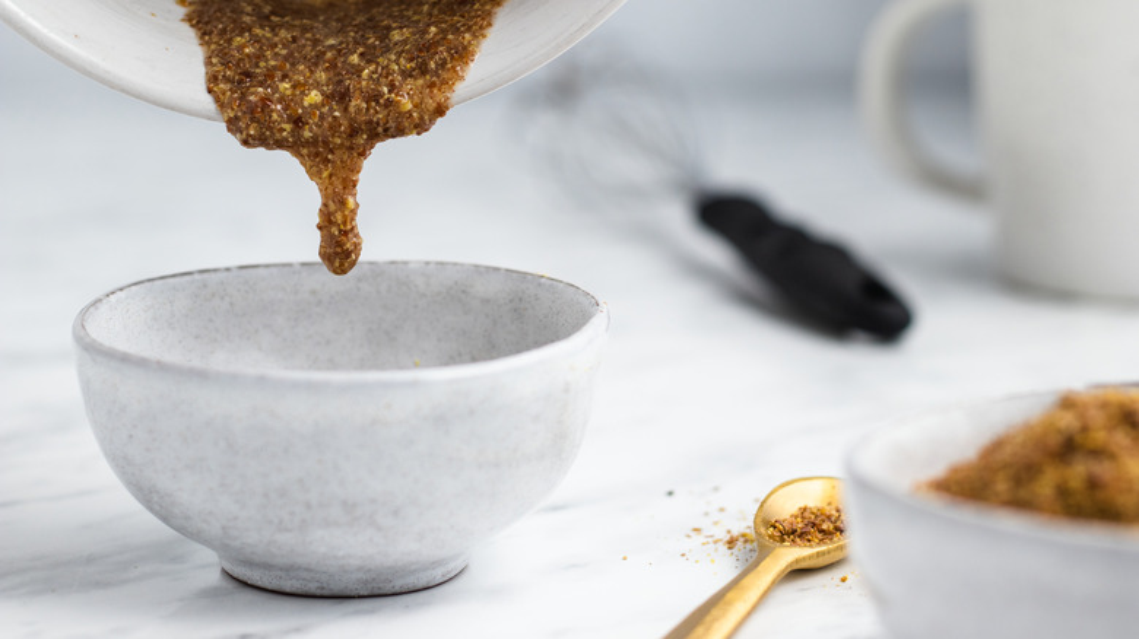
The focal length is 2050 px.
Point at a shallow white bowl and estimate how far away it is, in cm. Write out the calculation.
Pixel: (342, 412)
Edge pixels: (92, 416), (587, 407)
Apparent size = sqrt((587 - 92)^2 + (416 - 407)^2) = 495 px
True size: about 10.5 cm
Depth = focal length * true size / apparent size = 2050 * 10.5 / 495 = 43.5 cm
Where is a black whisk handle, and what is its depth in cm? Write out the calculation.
Pixel: (808, 269)
Edge pixels: (701, 200), (904, 330)
Apparent size = sqrt((904 - 701)^2 + (330 - 200)^2) = 241 px
True size: about 8.2 cm
Depth = focal length * true size / apparent size = 2050 * 8.2 / 241 = 69.8 cm
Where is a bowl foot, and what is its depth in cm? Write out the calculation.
Pixel: (343, 576)
Edge pixels: (232, 576), (460, 571)
Apparent size = sqrt((460 - 232)^2 + (576 - 571)^2) = 228 px
True size: about 5.0 cm
Depth = focal length * true size / apparent size = 2050 * 5.0 / 228 = 45.0 cm
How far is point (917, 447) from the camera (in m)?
0.398
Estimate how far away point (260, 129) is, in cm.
49.0
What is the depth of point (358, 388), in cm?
41.3
